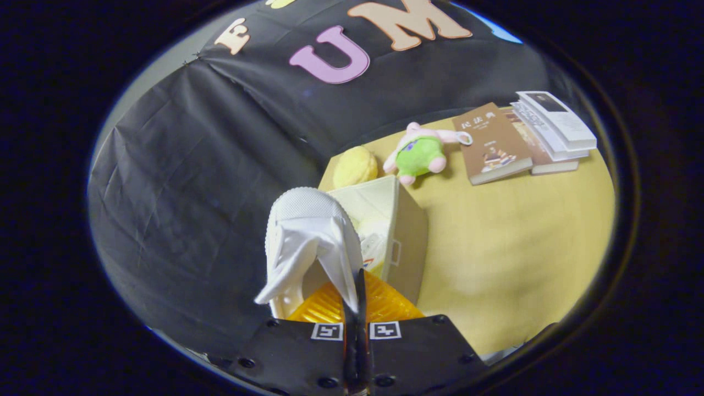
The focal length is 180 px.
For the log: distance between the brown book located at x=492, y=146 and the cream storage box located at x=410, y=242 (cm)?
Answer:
32.0 cm
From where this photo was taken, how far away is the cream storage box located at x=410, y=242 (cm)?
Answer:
28.5 cm
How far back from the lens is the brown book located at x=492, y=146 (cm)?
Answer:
30.9 cm
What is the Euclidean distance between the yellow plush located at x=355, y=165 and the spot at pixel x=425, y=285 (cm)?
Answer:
42.5 cm
